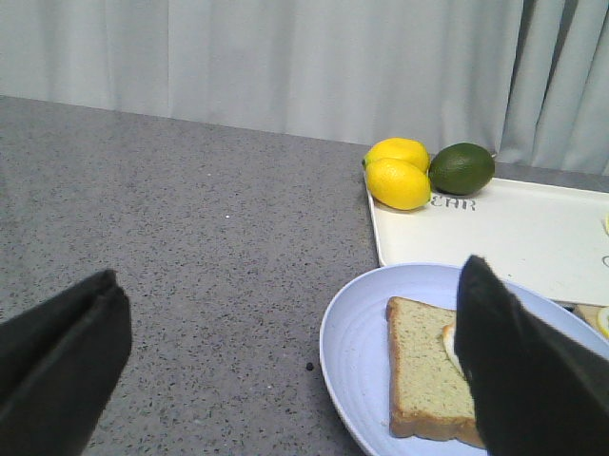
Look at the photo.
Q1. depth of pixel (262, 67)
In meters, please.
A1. approx. 0.691 m

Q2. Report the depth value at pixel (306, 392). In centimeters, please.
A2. approx. 31.5 cm

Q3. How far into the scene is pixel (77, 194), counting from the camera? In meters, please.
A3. approx. 0.502 m

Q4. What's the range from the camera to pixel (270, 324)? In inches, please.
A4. approx. 14.4 in

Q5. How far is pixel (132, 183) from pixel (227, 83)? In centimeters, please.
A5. approx. 24.2 cm

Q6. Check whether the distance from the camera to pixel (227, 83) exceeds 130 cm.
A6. no

